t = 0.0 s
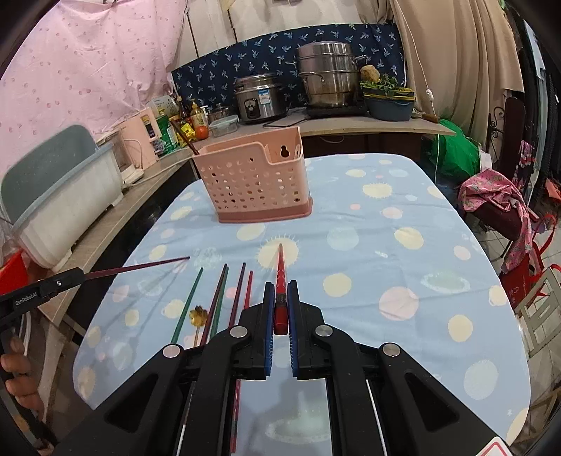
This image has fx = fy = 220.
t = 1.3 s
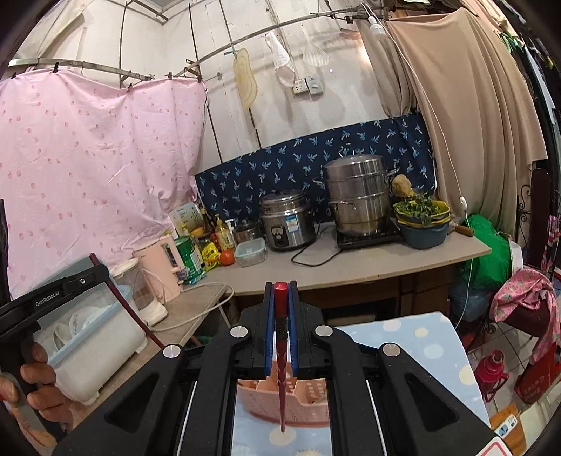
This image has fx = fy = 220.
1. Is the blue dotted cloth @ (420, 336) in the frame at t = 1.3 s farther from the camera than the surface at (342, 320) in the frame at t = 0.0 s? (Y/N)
Y
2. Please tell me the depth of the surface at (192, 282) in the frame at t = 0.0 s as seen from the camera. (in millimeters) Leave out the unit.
315
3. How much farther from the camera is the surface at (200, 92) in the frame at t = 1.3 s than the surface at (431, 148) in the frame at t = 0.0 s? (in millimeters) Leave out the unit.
332
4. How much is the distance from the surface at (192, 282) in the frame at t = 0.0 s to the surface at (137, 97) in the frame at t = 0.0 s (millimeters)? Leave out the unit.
1181
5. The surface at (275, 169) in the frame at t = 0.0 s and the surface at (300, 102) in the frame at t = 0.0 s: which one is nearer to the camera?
surface at (275, 169) in the frame at t = 0.0 s
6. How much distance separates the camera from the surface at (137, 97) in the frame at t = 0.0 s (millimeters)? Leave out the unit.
817
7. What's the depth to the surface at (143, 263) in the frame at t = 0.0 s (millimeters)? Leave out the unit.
378
